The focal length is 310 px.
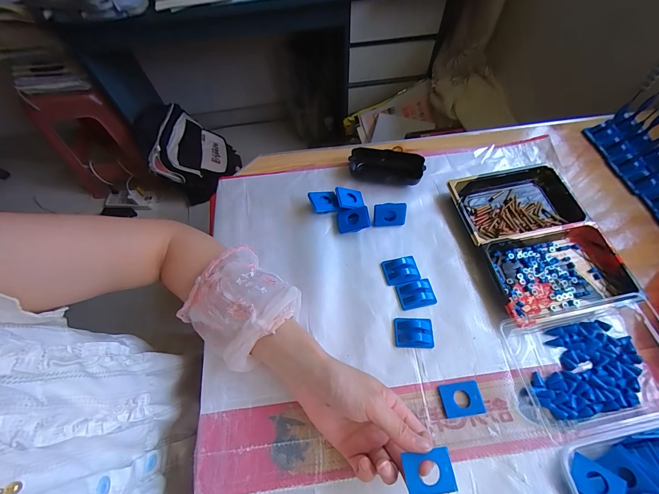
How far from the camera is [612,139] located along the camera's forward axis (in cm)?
49.0

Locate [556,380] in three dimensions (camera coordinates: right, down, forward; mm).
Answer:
(246, 146, 333)

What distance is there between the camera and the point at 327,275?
0.403 meters

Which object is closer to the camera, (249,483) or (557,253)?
(249,483)

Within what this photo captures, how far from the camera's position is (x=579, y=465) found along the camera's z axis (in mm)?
294

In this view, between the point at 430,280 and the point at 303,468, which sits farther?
the point at 430,280

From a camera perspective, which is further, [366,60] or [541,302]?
[366,60]

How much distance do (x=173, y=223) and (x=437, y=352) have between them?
35.5 cm

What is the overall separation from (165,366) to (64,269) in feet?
0.527

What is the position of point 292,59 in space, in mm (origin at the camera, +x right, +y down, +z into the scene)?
(-158, -790, 1294)

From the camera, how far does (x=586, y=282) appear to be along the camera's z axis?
0.386 metres

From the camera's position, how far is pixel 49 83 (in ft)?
3.583

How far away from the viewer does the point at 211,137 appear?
1496mm

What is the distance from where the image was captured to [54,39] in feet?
3.173

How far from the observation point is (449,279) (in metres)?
0.397

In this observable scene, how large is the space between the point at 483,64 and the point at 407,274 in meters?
1.033

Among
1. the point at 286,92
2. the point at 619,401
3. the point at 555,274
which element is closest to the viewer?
the point at 619,401

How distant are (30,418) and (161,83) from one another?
1.521 m

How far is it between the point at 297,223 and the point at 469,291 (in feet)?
0.814

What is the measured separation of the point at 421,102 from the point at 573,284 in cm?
96.0

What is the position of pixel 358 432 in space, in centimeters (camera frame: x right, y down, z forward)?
(2.8, 18.1, 29.9)

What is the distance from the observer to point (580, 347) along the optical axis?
347 mm

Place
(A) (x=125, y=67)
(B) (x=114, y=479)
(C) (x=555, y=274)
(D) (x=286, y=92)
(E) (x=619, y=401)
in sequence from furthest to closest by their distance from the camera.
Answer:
(D) (x=286, y=92), (A) (x=125, y=67), (C) (x=555, y=274), (E) (x=619, y=401), (B) (x=114, y=479)
